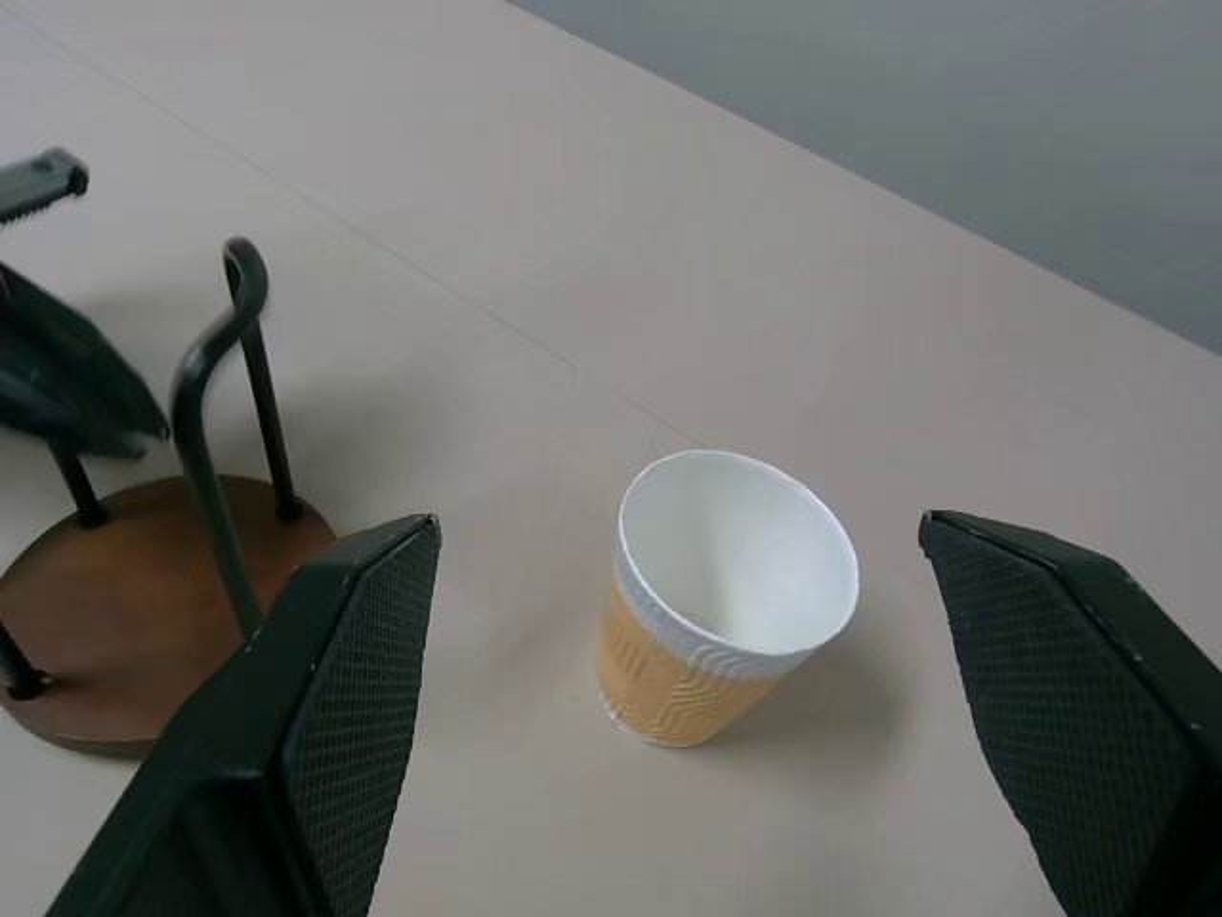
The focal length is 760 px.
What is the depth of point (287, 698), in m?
0.06
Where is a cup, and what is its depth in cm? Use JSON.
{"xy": [736, 564], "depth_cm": 26.4}
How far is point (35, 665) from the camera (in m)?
0.23
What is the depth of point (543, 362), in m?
0.39
